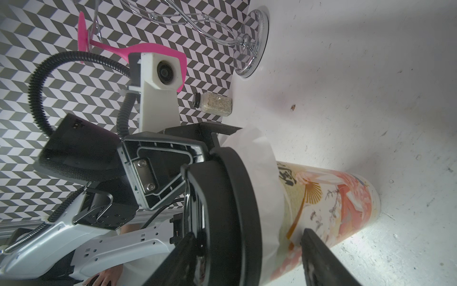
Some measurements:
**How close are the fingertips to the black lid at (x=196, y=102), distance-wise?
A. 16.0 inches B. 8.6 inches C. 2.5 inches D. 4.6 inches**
A.

